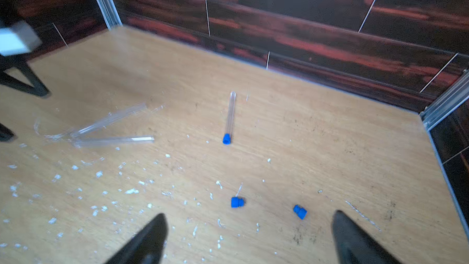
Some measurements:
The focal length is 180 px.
Query: If someone wants the gripper to back off from the blue stopper near <299, 210>, which way, left or right, should they move it in the camera's view?
Result: left
Query: If the photo were a map with north at the top, would the test tube near <229, 125> be north of the blue stopper near <299, 210>?
Result: yes
